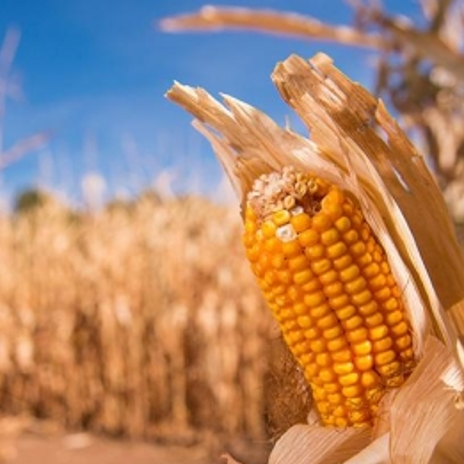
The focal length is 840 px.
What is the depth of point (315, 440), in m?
0.303
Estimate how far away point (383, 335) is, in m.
0.326
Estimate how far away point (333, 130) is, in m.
0.298
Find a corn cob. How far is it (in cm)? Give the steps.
Pixel: (328, 292)
Endpoints: (280, 173), (372, 420)
Span in pixels = √((372 − 280)² + (420 − 173)²) = 264 px
Physical span ≈ 10.0 cm
Distance from the camera = focal length × physical span / span in pixels = 840 × 10.0 / 264 = 31.8 cm
